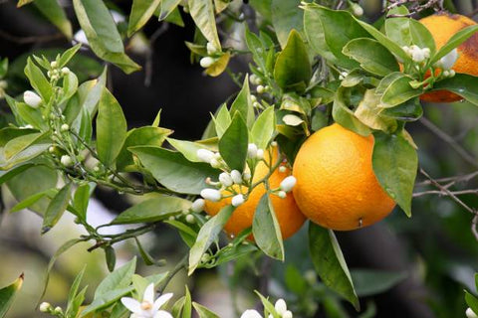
The dark green leaf at pixel 331,262 — depth, in mm?
around 939mm

Given 2000mm, is the green leaf at pixel 174,169 nearer the camera than that? (Y/N)
Y

distance camera the orange fruit at pixel 339,180
Report lengths in mm.
around 866mm

i need the depth for the cluster of buds at pixel 417,53
Report lengths in mm.
around 816mm

i need the depth for the surface at 15,148
Report lengths in mm.
around 851mm

For this image, determine the depth of the surface at 343,225. Report lengths in mm.
around 891mm

How much distance separates the camera from the surface at 265,238, in mm?
around 846mm

Depth of the surface at 66,143 from the viewer, in mm?
around 910mm

